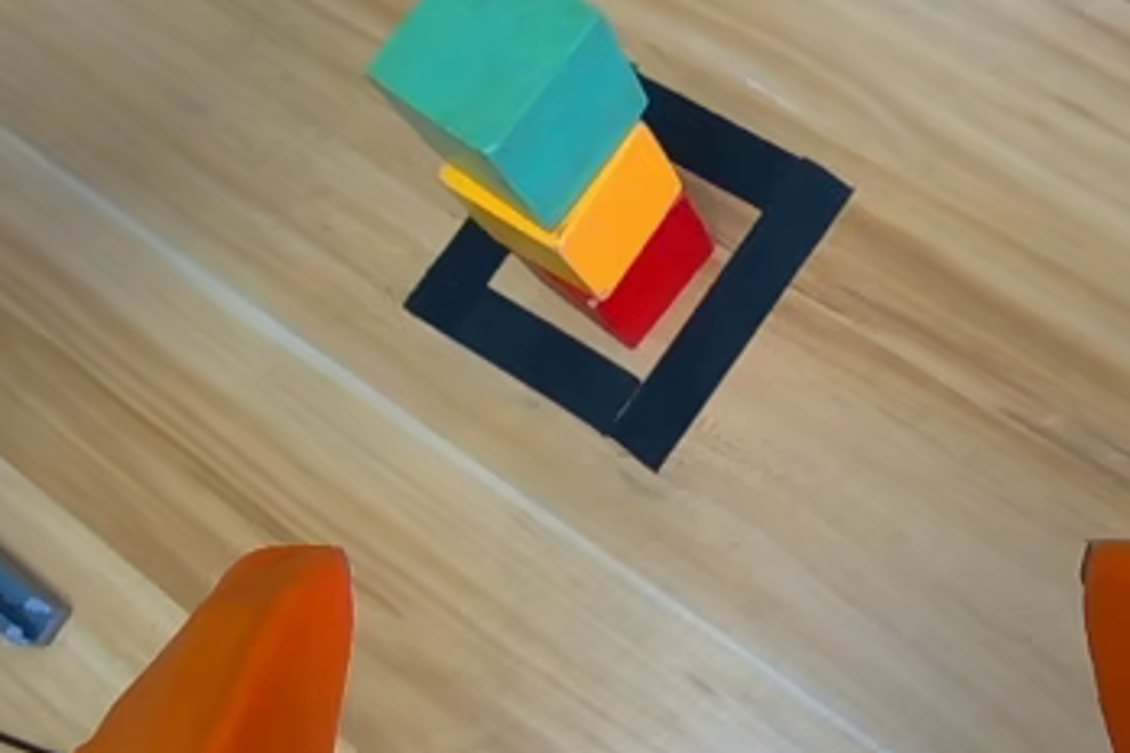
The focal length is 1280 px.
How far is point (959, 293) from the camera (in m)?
0.363
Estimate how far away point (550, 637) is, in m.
0.372
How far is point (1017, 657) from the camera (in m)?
0.341
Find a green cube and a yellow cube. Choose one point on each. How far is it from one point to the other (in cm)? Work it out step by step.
Green cube: pixel (508, 69), depth ≈ 27.3 cm
Yellow cube: pixel (638, 189), depth ≈ 32.1 cm
Offset in the image plane ≈ 3.0 cm
Depth offset = 32.1 − 27.3 = 4.8 cm
Straight-line distance = √(offset in the image plane² + depth offset²) = √(3.0² + 4.8²) = 5.7 cm
